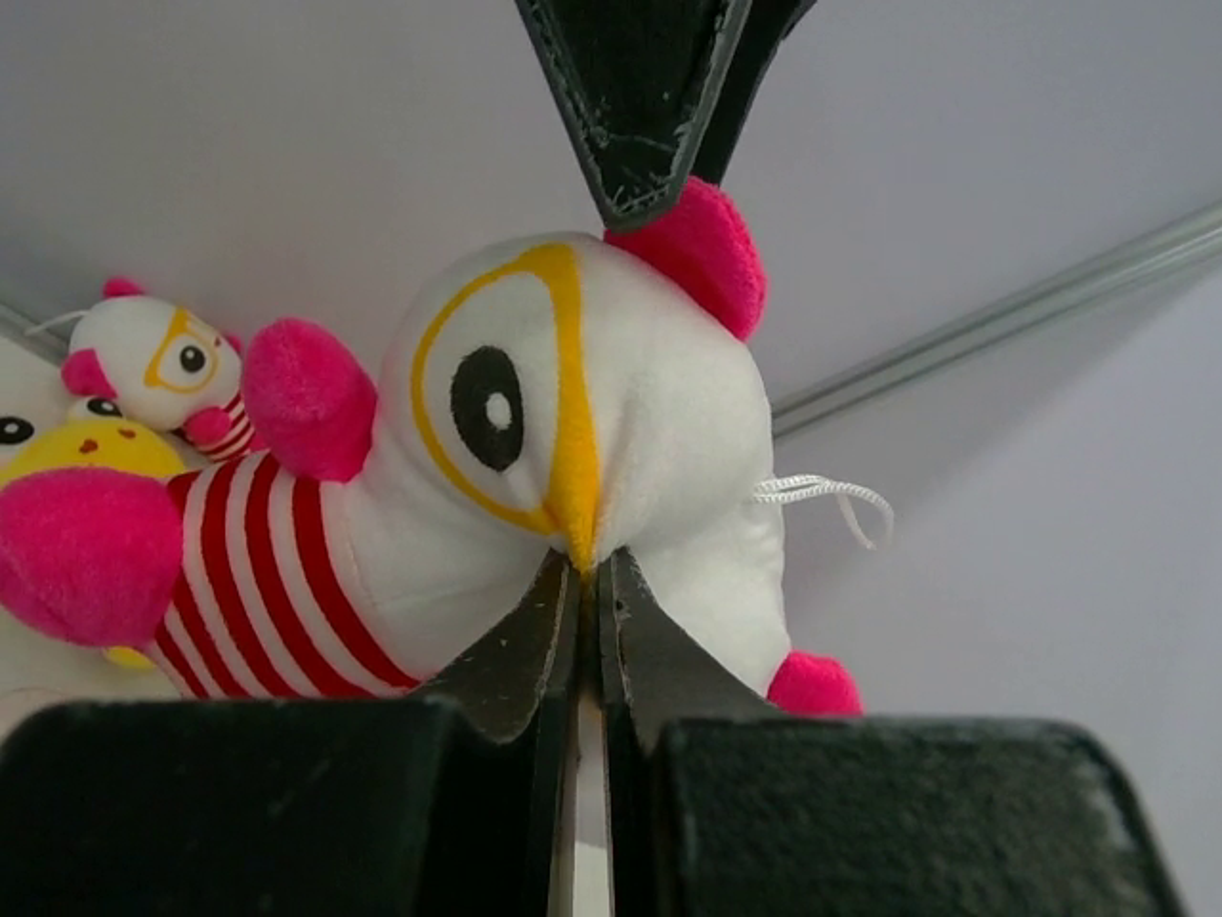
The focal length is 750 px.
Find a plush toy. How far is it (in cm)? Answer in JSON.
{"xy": [566, 400], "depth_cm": 13.4}
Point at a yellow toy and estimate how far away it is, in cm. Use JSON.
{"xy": [96, 438], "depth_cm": 49.0}
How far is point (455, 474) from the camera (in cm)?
14.9
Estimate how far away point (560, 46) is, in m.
0.11
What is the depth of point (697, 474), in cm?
14.3
